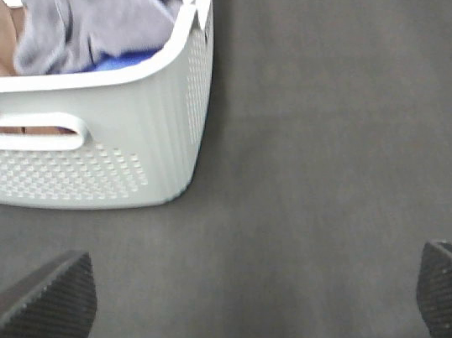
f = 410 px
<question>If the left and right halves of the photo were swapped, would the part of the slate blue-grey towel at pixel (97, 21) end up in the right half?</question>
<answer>Yes</answer>
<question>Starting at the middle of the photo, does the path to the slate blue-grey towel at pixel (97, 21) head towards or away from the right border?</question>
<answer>Away from</answer>
